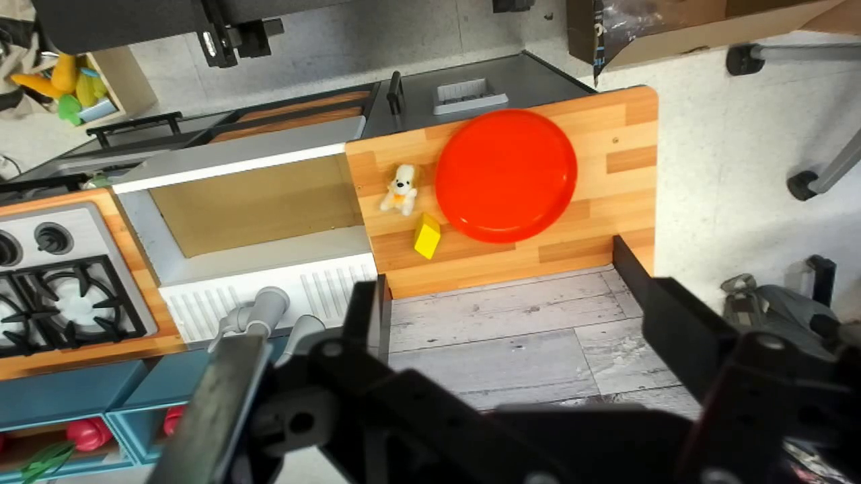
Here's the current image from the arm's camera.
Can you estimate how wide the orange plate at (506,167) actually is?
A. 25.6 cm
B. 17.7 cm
B
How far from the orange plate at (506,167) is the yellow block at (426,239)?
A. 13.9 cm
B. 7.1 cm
A
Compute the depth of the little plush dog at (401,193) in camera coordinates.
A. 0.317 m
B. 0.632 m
B
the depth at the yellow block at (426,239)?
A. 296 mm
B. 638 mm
B
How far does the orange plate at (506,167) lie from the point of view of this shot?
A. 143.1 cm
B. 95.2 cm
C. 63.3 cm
C
